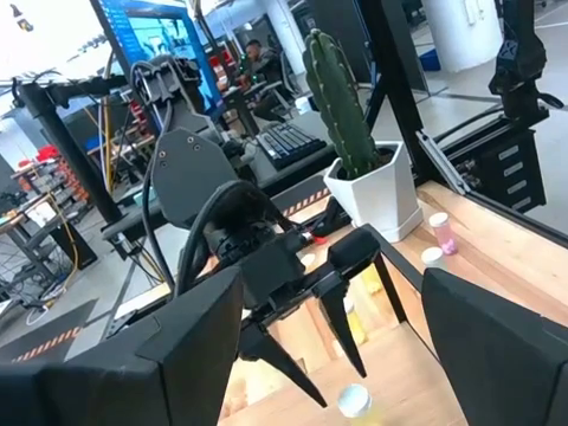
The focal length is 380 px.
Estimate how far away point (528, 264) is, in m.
0.483
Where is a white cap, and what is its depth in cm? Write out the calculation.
Pixel: (355, 400)
Edge pixels: (339, 401), (370, 401)
Size in the image = 370 - 339 = 31 px
Real size ~ 2.6 cm
Distance = focal length * real size / size in the image = 380 * 2.6 / 31 = 31.9 cm
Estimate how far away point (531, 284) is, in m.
0.456
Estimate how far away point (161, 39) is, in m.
1.058
